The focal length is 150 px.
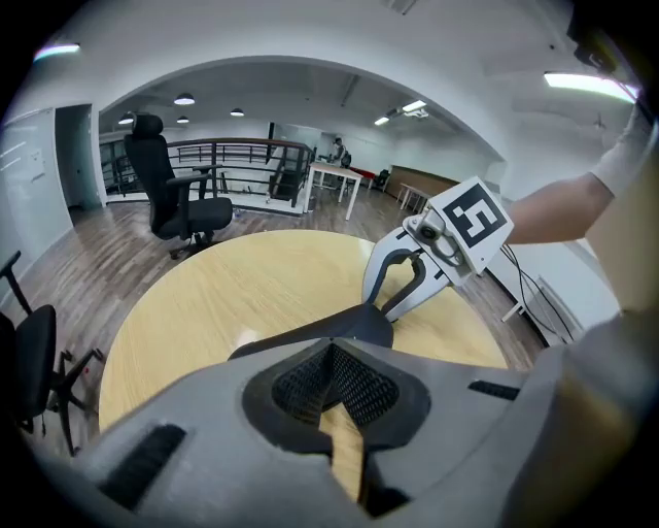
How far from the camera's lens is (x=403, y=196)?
5098 millimetres

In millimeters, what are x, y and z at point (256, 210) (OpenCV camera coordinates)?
(-1054, -741, 2081)

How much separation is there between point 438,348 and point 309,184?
7.926ft

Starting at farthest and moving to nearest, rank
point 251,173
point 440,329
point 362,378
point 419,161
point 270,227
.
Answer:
point 419,161
point 251,173
point 270,227
point 440,329
point 362,378

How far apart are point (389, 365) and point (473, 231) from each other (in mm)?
159

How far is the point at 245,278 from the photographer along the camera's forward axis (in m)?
0.20

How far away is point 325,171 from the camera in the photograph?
200.7 cm

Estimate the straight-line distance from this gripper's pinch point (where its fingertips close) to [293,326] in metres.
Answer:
0.08

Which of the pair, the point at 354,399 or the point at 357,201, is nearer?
the point at 354,399

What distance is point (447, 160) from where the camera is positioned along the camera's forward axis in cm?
323.6

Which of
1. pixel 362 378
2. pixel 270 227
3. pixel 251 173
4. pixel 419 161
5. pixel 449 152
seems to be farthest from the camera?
pixel 419 161

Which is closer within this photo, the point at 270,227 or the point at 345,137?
the point at 270,227

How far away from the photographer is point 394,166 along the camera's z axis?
17.652ft

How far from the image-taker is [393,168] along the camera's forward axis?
5.44 m

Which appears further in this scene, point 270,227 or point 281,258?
point 270,227

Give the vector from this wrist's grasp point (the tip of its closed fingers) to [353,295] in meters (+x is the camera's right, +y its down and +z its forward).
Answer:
(0.029, -0.003, 0.121)

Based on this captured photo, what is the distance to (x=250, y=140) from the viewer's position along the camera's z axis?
1650 mm

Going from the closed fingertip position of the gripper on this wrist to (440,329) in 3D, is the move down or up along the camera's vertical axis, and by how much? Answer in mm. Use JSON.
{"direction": "down", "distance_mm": 54}

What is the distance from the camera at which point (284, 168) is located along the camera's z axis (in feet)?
7.32

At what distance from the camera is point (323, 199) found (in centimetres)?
331.7

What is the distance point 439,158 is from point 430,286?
5.45 m

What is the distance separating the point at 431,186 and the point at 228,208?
5185mm

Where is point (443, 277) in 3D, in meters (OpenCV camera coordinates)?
(0.133, 0.019, 0.158)

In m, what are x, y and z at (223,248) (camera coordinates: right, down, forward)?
(-0.184, -0.024, 0.241)

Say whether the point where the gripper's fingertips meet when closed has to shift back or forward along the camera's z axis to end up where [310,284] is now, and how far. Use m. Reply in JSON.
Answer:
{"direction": "forward", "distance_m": 0.119}

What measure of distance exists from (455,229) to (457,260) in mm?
37

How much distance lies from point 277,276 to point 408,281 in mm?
247
